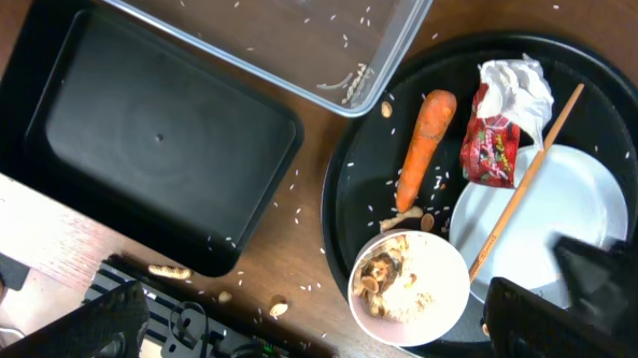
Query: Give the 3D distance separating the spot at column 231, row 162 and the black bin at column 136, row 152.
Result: The real-world distance between the spot at column 231, row 162 and the black bin at column 136, row 152 is approximately 4.0 inches.
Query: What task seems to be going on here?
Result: Someone seems to be clearing up a messy table with scattered food and dishes.
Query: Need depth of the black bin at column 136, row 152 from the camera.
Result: Looking through the camera, the black bin at column 136, row 152 is about 14.5 inches away.
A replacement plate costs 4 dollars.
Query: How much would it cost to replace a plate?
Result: A replacement plate would cost 4 dollars.
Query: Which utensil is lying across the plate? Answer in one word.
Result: Chopstick
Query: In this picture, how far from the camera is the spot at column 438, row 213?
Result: Seen from the camera, the spot at column 438, row 213 lies at a depth of 14.9 inches.
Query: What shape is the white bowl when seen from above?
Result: Roughly round
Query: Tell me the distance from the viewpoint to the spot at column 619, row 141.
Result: By my estimate, the spot at column 619, row 141 is 14.4 inches from the camera.
